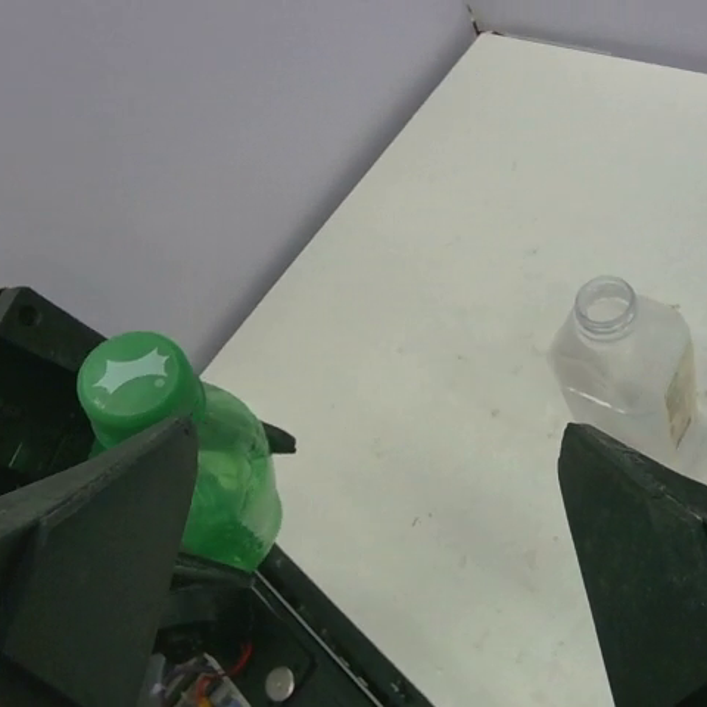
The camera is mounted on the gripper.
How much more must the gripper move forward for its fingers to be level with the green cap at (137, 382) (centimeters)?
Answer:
2.0cm
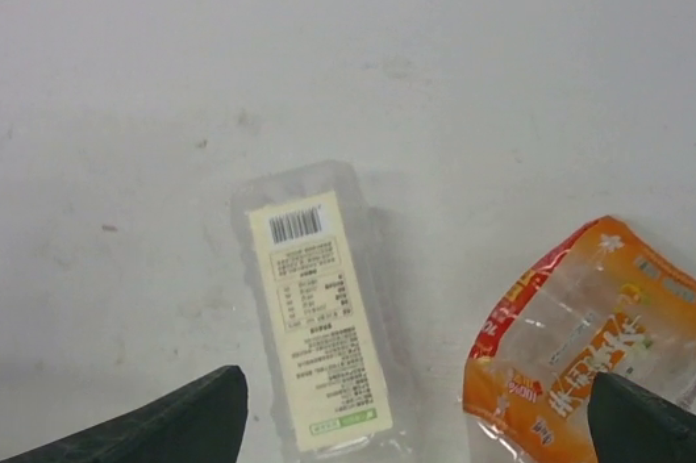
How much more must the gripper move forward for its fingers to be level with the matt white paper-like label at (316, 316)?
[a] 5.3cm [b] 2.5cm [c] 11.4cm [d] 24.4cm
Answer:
c
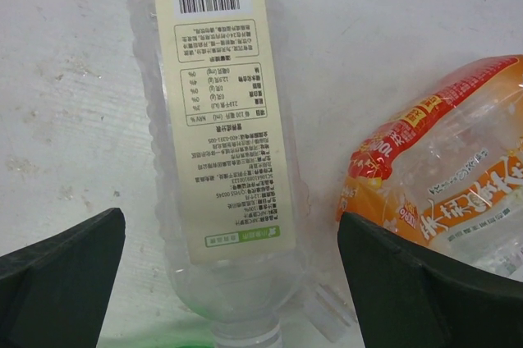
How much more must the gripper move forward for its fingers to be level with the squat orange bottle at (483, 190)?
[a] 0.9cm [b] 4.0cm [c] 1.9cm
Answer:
b
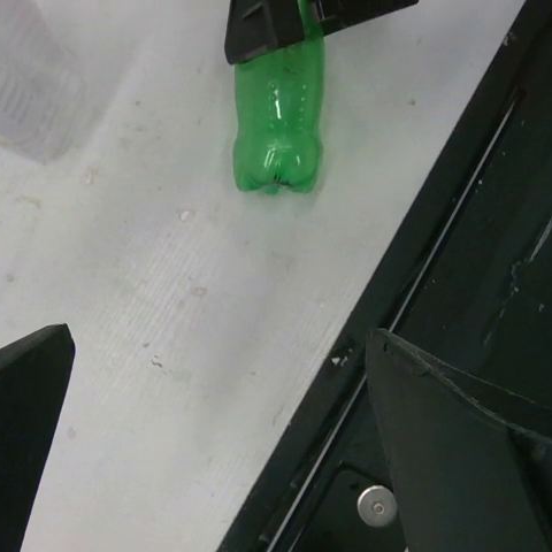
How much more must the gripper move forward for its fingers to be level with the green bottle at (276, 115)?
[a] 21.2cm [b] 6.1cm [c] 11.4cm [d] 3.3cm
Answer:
a
